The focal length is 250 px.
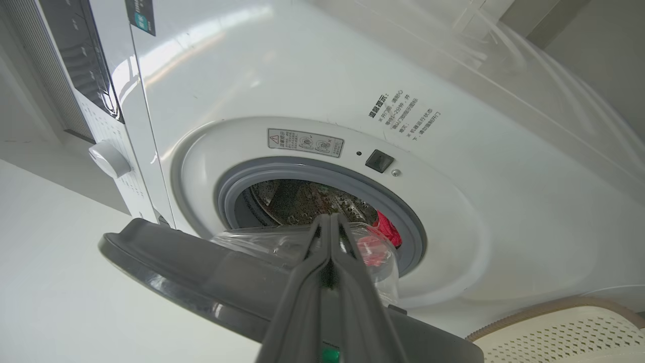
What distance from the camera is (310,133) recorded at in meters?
0.228

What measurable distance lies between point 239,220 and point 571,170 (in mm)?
381

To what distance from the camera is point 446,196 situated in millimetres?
238

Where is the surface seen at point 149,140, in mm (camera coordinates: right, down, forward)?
(-194, -45, 278)

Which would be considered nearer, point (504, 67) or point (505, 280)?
point (504, 67)

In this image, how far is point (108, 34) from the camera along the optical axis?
0.195 meters

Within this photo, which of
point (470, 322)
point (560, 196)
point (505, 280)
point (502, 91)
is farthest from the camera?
point (470, 322)

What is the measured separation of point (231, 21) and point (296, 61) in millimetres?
47

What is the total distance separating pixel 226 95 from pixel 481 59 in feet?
0.605

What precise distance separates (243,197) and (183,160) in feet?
0.326

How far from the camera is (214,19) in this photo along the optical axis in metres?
0.158

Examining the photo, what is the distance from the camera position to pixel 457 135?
17.3 cm

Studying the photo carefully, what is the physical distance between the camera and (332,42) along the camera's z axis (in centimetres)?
15.0

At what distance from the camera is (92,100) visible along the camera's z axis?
266mm

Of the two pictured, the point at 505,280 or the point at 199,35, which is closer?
the point at 199,35

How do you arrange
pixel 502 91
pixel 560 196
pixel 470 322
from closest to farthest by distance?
pixel 502 91
pixel 560 196
pixel 470 322

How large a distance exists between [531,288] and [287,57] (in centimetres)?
37.3

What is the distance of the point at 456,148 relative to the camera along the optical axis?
181mm

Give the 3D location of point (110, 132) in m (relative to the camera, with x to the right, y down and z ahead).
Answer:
(-0.261, -0.059, 0.300)

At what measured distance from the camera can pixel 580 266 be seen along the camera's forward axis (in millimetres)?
240

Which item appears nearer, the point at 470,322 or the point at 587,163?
the point at 587,163

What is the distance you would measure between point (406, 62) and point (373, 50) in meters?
0.021

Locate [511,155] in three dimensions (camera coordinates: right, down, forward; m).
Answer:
(0.136, -0.018, 0.173)
